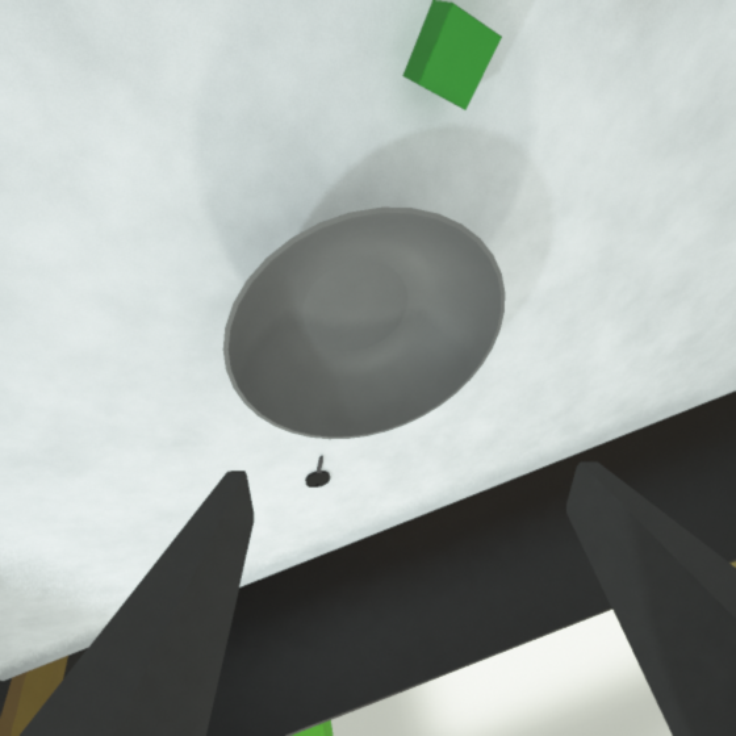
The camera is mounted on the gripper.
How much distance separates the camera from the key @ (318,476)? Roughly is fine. about 45 centimeters
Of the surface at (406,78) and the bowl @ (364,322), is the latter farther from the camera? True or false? true
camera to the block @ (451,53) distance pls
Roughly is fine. about 20 centimeters
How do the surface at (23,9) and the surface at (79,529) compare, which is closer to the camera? the surface at (23,9)
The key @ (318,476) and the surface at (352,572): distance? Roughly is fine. about 33 centimeters
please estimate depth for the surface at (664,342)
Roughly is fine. about 45 centimeters
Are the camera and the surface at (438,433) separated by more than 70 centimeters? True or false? false
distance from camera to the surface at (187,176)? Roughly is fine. about 22 centimeters
